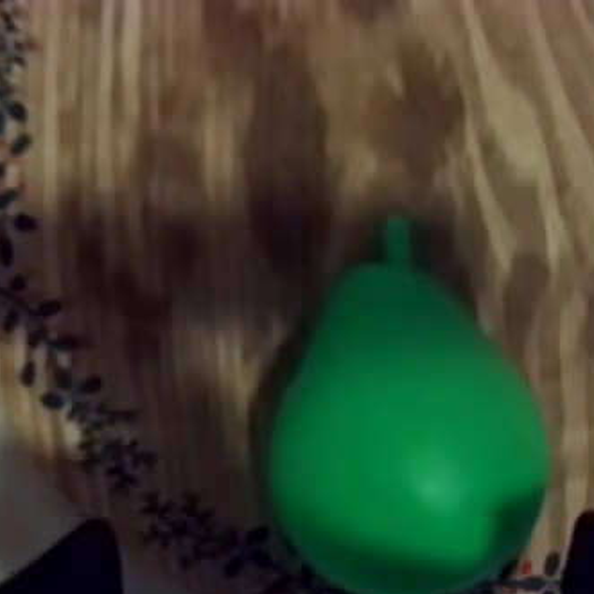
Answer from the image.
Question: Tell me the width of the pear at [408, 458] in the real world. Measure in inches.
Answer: Approximately 2.8 in

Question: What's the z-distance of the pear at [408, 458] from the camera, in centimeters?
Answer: Approximately 15.5 cm

